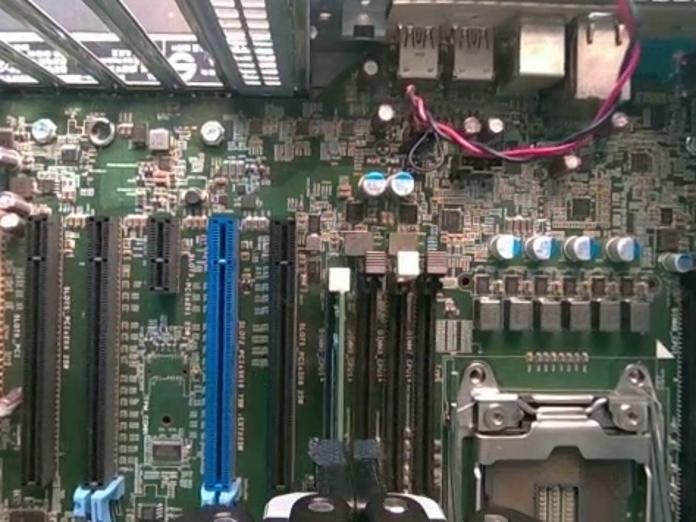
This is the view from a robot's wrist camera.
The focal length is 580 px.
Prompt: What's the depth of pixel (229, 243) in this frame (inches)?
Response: approximately 7.5 in

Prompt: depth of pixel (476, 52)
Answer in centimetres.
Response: approximately 18.7 cm

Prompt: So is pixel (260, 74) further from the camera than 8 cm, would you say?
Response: yes

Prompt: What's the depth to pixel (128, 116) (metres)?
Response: approximately 0.195 m

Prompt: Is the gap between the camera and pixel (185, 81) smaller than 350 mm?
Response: yes

